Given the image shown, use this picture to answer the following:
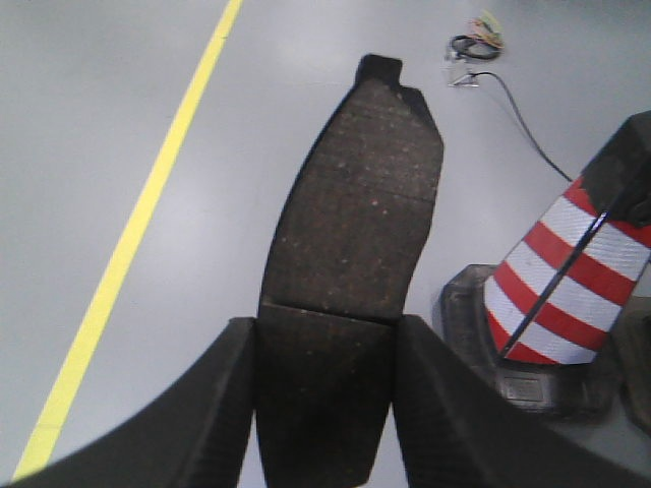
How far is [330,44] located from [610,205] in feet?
5.01

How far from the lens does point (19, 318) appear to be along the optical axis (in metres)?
1.21

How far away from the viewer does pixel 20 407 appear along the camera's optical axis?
1.07 metres

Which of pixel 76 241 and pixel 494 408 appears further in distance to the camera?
pixel 76 241

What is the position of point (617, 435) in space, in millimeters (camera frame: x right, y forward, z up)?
(622, 1079, -441)

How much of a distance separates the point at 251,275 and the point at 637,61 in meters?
1.81

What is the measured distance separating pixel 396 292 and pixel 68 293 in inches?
51.70

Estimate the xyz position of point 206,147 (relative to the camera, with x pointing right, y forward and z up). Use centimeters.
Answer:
(-38.1, 162.1, 26.1)

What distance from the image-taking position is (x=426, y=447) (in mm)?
96

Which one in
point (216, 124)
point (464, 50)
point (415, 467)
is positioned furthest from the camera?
point (464, 50)

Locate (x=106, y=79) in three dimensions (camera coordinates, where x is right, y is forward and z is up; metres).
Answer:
(-0.802, 1.854, 0.547)

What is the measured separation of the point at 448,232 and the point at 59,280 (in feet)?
3.40

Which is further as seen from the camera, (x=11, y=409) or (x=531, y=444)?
(x=11, y=409)

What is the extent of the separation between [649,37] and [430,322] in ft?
5.98

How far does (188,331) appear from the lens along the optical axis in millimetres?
1198

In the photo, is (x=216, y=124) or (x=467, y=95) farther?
(x=467, y=95)

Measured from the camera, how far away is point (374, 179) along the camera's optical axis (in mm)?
125

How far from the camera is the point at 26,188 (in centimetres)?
148.5

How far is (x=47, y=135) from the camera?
1.64 metres

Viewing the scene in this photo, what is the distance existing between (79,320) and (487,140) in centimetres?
133.3

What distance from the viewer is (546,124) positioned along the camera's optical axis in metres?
1.76

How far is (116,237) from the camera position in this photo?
4.508ft

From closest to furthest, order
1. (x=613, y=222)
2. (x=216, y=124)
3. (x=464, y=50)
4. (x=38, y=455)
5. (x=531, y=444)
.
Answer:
(x=531, y=444) → (x=613, y=222) → (x=38, y=455) → (x=216, y=124) → (x=464, y=50)
